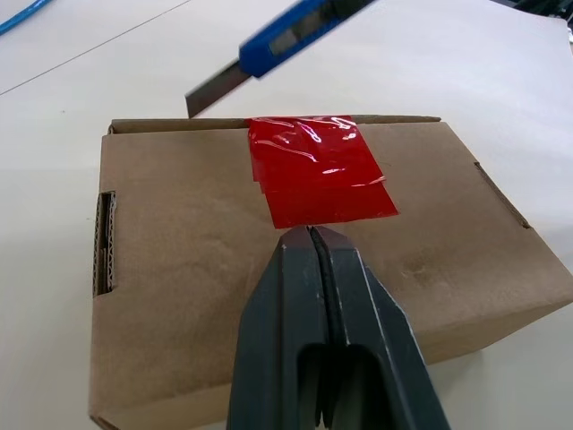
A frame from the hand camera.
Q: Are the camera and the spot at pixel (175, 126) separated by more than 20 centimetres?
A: Nope.
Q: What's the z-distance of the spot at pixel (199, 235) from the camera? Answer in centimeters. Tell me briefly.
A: About 10.3 centimetres.
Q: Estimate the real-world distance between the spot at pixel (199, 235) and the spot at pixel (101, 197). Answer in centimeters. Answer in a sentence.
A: I'd say 3.3 centimetres.
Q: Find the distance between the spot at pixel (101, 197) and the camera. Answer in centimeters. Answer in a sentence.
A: That's 10.7 centimetres.
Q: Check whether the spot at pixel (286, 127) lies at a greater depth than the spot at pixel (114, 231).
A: Yep.
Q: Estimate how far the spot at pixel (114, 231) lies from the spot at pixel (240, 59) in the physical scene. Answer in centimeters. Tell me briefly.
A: About 7.7 centimetres.
